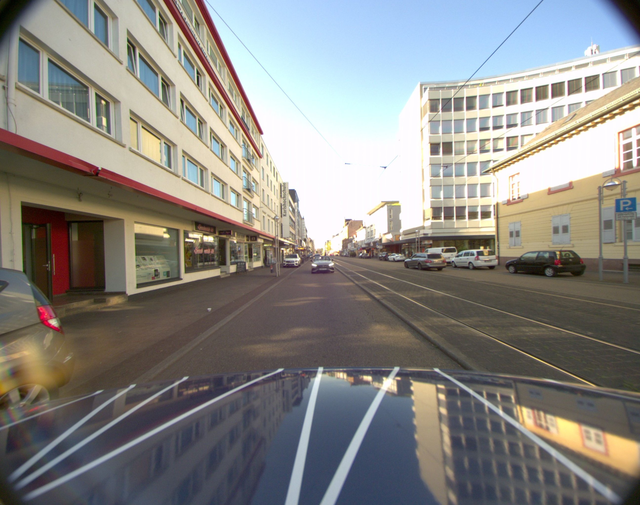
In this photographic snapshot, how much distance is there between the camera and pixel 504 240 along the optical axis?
1997 centimetres

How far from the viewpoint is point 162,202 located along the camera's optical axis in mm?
7111

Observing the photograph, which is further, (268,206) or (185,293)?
(268,206)

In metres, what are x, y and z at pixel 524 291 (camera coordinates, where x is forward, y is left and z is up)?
(8.35, -7.56, -1.37)

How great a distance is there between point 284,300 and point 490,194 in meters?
37.2

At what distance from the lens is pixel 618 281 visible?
34.4ft

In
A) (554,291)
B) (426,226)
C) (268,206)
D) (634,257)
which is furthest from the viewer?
(426,226)

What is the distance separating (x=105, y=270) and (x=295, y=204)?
57.8m

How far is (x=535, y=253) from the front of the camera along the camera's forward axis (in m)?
17.3

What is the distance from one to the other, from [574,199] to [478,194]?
20.4m

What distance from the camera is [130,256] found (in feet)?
25.6

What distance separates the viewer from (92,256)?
8.47 metres

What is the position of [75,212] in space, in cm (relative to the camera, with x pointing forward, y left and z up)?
(610, 666, 115)

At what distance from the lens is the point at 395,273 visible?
15.9 meters

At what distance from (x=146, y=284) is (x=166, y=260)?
1762 millimetres

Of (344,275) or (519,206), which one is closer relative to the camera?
(344,275)

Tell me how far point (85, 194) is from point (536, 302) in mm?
13047

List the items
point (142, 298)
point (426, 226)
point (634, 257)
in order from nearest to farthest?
point (142, 298)
point (634, 257)
point (426, 226)

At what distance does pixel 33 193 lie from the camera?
5.19 m

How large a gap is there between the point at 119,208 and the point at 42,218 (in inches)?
80.5

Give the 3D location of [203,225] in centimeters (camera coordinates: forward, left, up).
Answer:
(1242, 653, 166)

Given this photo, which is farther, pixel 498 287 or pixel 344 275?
pixel 344 275

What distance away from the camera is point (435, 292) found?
27.8ft
